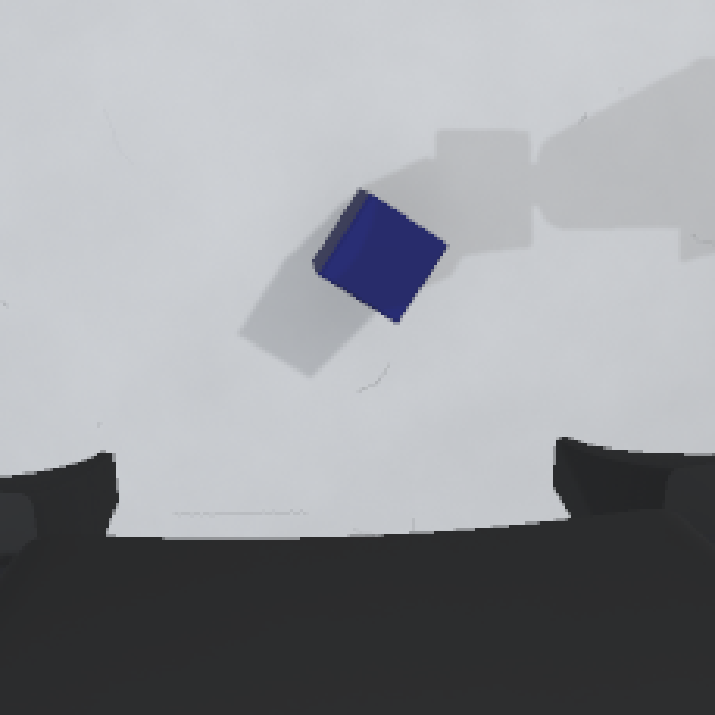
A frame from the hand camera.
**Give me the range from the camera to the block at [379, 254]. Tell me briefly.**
Close to 21.8 cm.

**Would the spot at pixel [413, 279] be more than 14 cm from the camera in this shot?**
Yes.

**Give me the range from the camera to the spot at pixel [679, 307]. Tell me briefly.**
Roughly 26.9 cm from the viewpoint.

